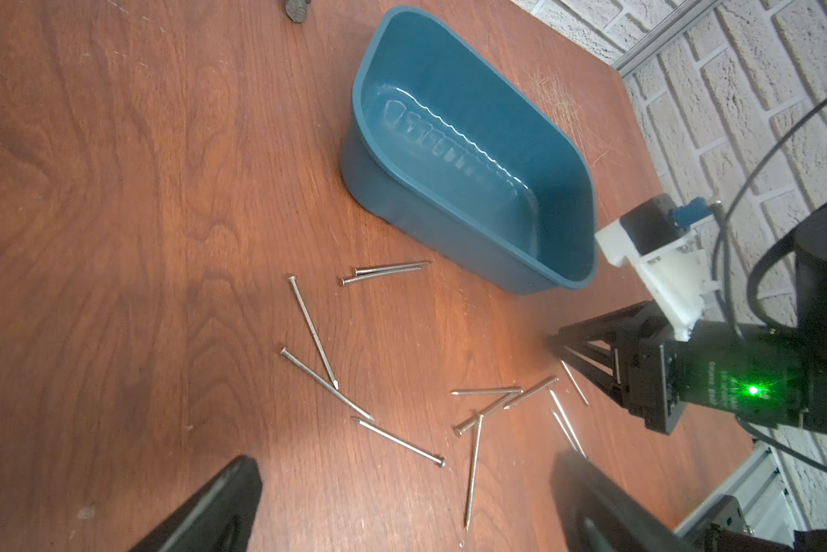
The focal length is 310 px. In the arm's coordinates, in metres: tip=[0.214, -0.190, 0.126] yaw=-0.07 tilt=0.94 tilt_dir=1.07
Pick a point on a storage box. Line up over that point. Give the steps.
Storage box: at (405, 202)
Where the gripper would land: (315, 433)
Offset right in the picture ≈ 0.036 m
Offset up in the picture ≈ 0.140 m
Picture right, in the arm's axes = (cos(yaw), sin(yaw)) = (cos(-0.07), sin(-0.07)) = (0.998, -0.070)
Picture up, in the arm's axes = (-sin(yaw), cos(yaw)) = (0.070, 0.998)
Move = offset right × picture right + offset up × picture up = 0.036 × (0.998, -0.070) + 0.140 × (0.070, 0.998) = (0.046, 0.137) m
Goal = tip + move = (0.214, -0.190) + (0.046, 0.137) = (0.260, -0.053) m
Length of the move = √(0.046² + 0.137²) = 0.145 m
Lined up to begin with (within 0.02 m)? 0.145 ≥ 0.02, so no
